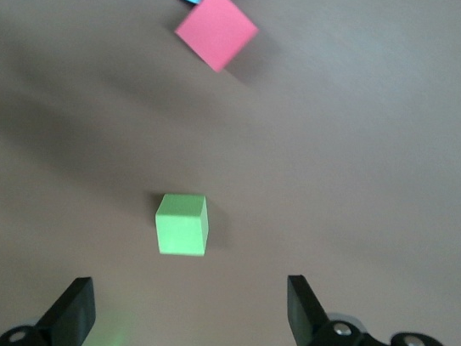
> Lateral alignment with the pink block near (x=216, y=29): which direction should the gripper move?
right
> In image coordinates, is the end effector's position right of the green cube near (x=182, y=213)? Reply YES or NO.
YES
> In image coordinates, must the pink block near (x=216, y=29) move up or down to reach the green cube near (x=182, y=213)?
down
